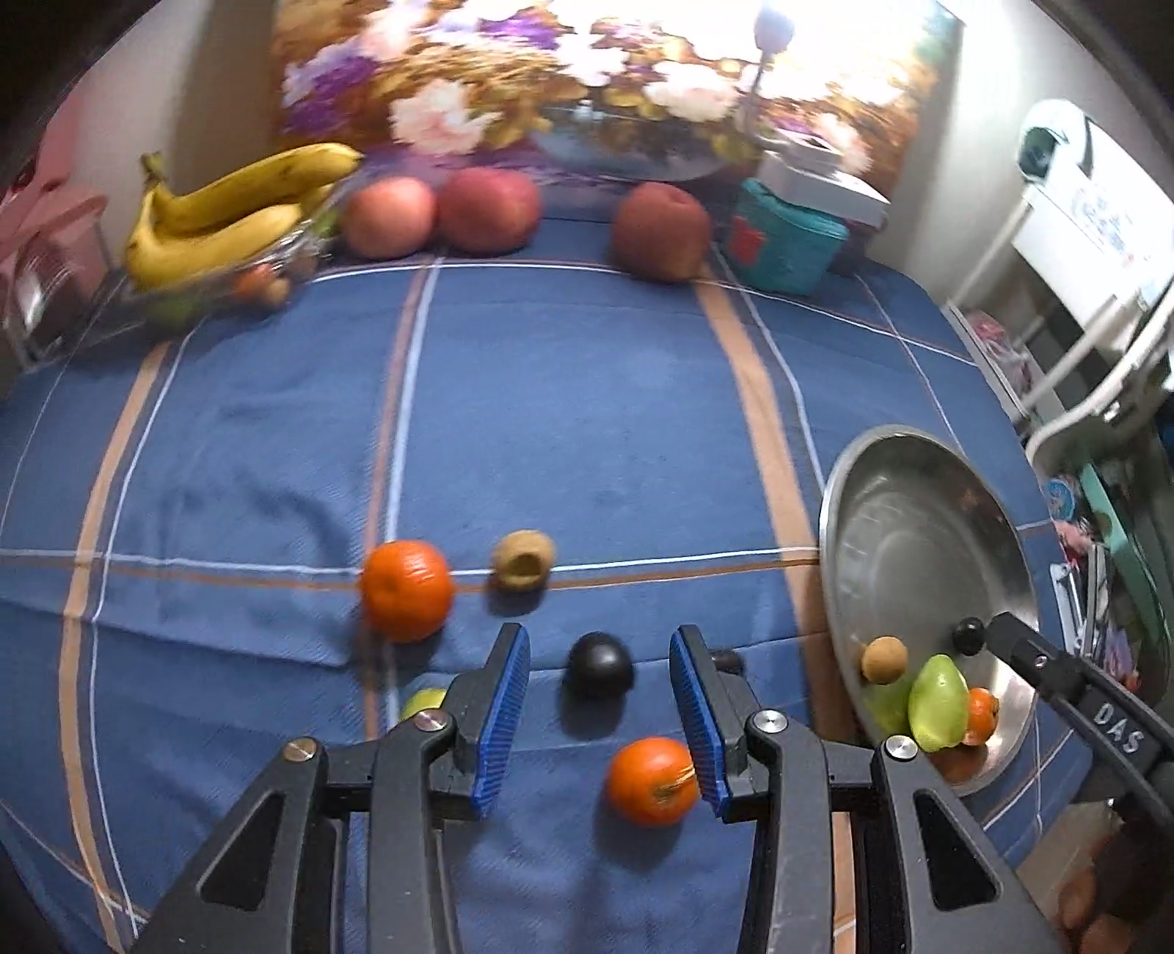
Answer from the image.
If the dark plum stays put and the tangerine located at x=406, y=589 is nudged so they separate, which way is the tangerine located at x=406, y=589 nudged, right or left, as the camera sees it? left
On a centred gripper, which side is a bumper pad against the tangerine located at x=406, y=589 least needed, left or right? right
